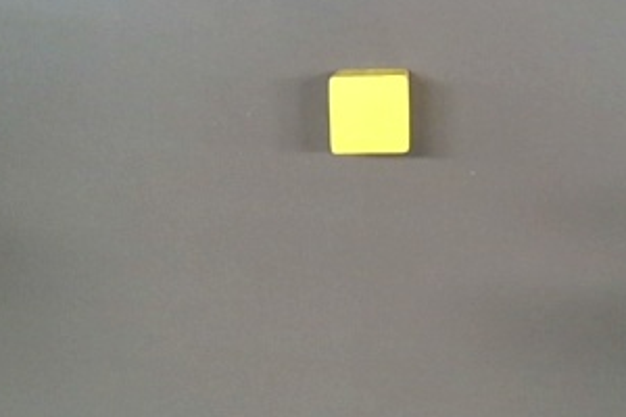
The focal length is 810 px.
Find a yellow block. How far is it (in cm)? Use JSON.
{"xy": [370, 99], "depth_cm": 50.6}
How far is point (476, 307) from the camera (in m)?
0.580
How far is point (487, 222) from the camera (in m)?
0.568
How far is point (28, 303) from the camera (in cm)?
59.7
